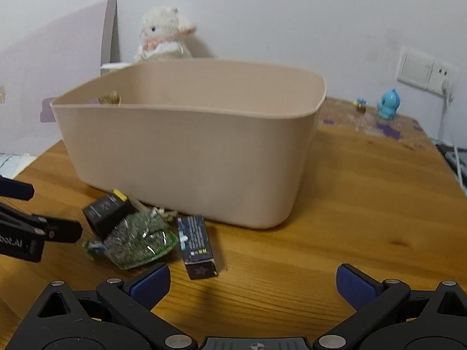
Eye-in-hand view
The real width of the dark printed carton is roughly 2.5 centimeters.
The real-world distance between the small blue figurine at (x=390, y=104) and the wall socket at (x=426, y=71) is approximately 16.3 centimeters.
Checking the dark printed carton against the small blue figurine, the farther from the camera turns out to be the small blue figurine.
